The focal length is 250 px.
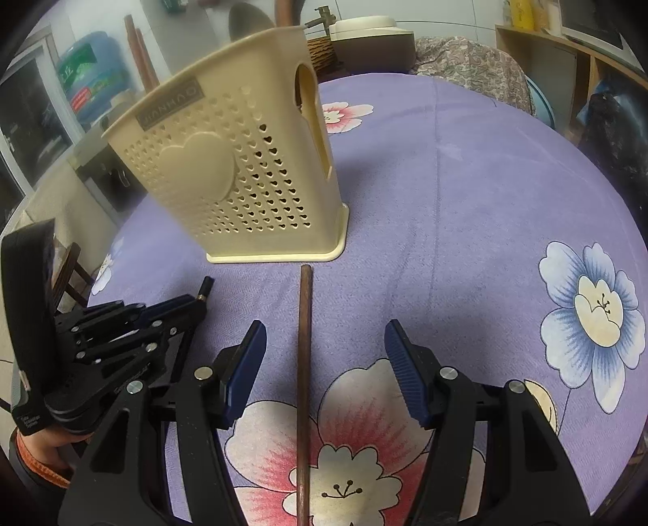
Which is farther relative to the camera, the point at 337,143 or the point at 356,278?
the point at 337,143

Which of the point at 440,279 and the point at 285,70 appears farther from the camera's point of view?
the point at 440,279

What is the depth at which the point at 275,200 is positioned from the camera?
14.6 centimetres

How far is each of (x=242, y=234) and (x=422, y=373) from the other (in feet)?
0.498

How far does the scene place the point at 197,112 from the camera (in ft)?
0.309

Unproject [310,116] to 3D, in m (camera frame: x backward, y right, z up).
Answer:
(-0.126, -0.008, 0.083)

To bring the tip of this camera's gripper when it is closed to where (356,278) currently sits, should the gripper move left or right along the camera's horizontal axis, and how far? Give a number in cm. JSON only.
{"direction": "right", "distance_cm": 2.0}

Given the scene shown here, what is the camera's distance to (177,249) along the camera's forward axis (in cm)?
24.6

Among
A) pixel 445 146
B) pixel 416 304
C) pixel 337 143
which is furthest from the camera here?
pixel 337 143

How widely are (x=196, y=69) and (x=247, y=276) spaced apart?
15.7 cm

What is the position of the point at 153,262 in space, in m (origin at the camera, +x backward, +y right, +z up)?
(-0.247, -0.205, -0.002)

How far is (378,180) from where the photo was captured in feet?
0.746

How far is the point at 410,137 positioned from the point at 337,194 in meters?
0.161

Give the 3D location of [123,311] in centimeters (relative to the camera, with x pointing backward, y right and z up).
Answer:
(-13.8, -15.0, -3.8)

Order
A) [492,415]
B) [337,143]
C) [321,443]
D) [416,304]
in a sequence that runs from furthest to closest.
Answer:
[337,143] → [416,304] → [321,443] → [492,415]

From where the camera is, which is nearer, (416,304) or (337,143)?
(416,304)

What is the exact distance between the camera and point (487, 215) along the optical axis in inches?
6.79

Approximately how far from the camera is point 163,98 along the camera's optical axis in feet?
0.279

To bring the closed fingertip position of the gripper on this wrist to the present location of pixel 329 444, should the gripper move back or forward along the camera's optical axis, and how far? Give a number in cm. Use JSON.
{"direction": "back", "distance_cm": 1.9}

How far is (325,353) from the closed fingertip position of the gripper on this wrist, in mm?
25

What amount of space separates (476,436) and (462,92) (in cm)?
50.2

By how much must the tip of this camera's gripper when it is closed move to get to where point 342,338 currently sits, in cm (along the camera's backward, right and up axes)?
(-1.9, 0.9, -1.1)

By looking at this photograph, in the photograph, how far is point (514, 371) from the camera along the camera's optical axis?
104mm

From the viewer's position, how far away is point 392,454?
99 mm

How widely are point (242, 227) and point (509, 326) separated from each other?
0.631 feet

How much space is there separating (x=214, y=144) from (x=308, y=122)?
1.98 inches

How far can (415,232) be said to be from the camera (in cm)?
18.2
